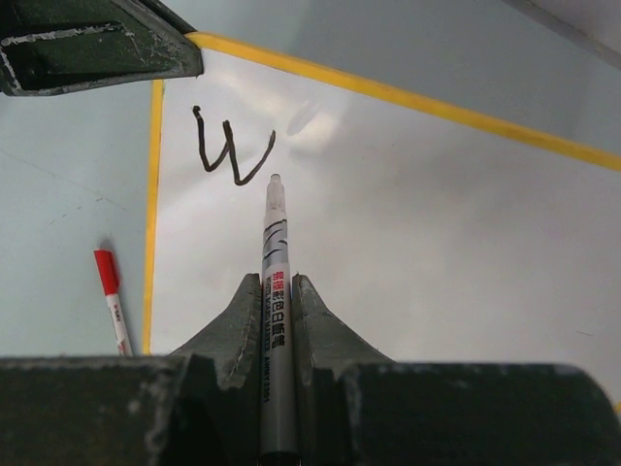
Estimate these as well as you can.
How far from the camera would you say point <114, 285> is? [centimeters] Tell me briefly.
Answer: Point <114, 285> has a depth from the camera of 36.0 centimeters.
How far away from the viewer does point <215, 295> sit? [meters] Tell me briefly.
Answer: Relative to the camera, point <215, 295> sits at a depth of 0.292 meters.
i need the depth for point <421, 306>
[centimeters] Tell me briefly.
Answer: Point <421, 306> is at a depth of 28.2 centimeters.
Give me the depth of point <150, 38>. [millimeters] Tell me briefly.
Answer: Point <150, 38> lies at roughly 175 millimeters from the camera.
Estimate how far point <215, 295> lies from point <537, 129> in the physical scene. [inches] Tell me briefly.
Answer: Point <537, 129> and point <215, 295> sit about 14.7 inches from each other.
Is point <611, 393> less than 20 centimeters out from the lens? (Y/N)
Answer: N.
